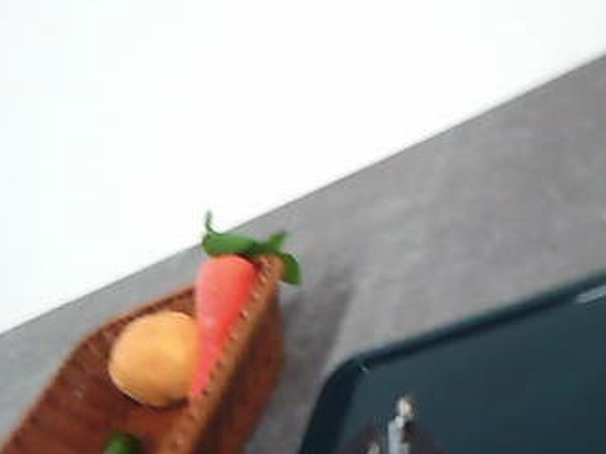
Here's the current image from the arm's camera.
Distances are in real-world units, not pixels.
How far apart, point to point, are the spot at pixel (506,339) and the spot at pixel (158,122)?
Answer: 51.0cm
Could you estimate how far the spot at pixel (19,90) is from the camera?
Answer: 89.3cm or so.
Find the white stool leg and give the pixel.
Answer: I can't answer that: there isn't a white stool leg in the photo.
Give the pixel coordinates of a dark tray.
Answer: (582,382)
